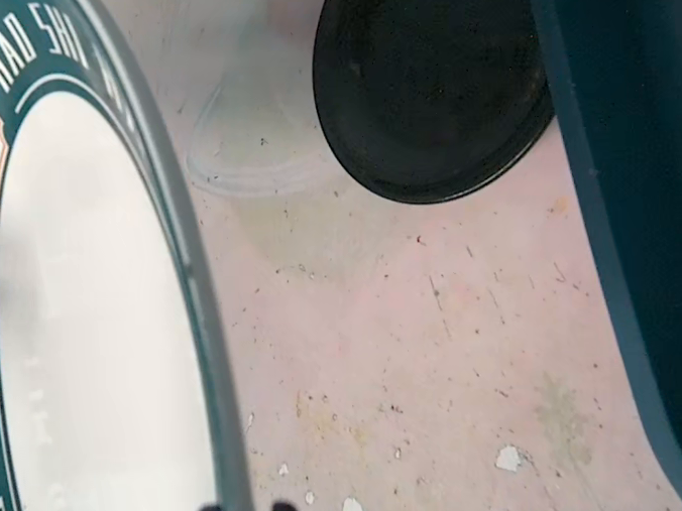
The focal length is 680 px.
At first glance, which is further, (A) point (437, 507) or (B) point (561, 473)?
(A) point (437, 507)

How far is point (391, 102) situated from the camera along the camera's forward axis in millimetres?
357

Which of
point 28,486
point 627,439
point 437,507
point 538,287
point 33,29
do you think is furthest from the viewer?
point 437,507

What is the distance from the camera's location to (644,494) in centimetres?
29.3

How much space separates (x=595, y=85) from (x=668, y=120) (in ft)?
0.144

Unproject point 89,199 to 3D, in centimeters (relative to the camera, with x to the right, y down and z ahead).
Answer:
(-5.9, -1.2, 15.1)

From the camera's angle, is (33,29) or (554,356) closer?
(33,29)

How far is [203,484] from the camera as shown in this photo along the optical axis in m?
0.139

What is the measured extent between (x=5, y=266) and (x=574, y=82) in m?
0.185

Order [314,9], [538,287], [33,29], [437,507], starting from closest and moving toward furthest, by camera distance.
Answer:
[33,29] < [538,287] < [437,507] < [314,9]

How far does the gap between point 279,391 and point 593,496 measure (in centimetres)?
18.2

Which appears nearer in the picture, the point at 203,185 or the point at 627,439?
the point at 627,439

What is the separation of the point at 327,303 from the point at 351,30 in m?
0.145

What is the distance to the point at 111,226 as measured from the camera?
0.148 metres

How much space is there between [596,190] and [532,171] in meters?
0.095

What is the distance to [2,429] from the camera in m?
0.194

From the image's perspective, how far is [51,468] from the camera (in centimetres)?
18.4

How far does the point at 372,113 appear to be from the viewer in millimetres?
361

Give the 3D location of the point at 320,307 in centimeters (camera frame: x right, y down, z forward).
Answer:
(-1.5, 2.6, 40.4)

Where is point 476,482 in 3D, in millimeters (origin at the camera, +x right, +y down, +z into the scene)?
(57, 92, 338)

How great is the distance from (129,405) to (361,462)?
0.239 m

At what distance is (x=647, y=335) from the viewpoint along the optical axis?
22.1cm

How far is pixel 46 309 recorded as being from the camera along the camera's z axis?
0.179 m
